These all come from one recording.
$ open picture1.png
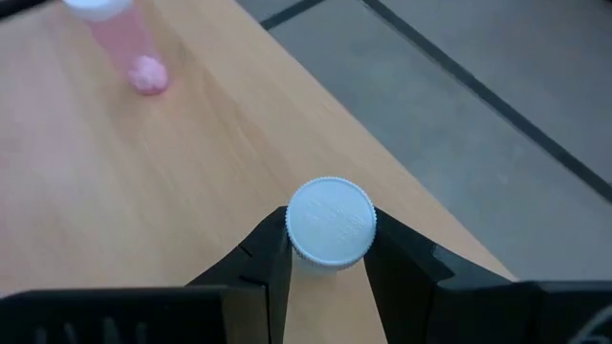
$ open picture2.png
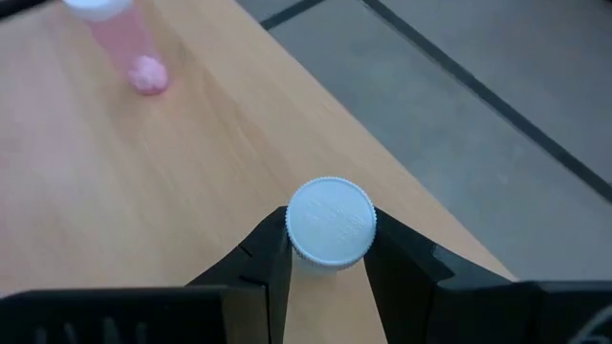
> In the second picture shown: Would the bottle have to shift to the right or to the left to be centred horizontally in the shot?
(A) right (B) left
A
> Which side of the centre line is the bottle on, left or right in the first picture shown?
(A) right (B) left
B
